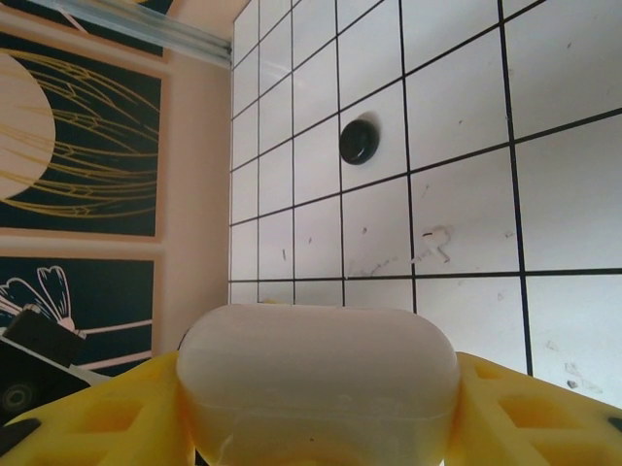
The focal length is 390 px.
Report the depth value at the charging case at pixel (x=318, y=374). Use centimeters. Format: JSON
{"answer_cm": 6.9}
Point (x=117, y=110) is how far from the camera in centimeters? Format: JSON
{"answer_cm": 68.2}
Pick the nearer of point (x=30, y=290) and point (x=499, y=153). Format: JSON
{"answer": "point (x=499, y=153)"}
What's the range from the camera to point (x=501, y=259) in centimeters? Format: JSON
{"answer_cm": 29.3}
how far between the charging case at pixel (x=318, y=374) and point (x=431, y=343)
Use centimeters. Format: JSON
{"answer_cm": 2.2}
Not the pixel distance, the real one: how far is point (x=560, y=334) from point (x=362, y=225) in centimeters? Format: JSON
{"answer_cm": 21.1}
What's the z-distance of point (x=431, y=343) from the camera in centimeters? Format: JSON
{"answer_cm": 7.2}
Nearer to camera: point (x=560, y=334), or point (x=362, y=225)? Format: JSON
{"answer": "point (x=560, y=334)"}
